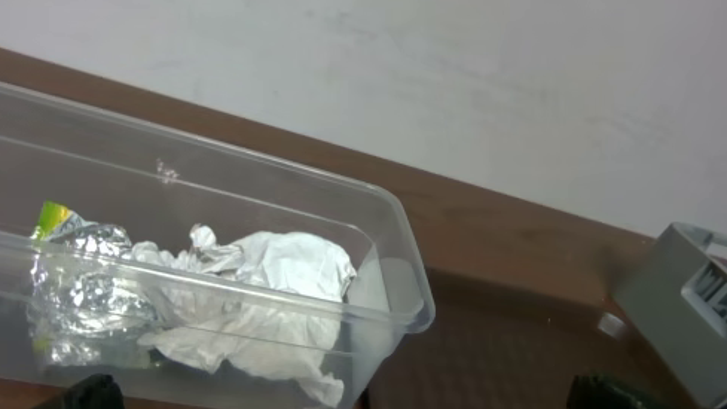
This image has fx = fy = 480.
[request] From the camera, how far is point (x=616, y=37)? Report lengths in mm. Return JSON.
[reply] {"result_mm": 603}
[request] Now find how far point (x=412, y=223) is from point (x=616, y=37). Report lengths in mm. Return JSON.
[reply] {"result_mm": 346}
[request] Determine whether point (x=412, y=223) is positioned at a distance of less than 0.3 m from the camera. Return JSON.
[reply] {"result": false}
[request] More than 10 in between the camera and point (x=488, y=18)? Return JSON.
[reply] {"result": true}
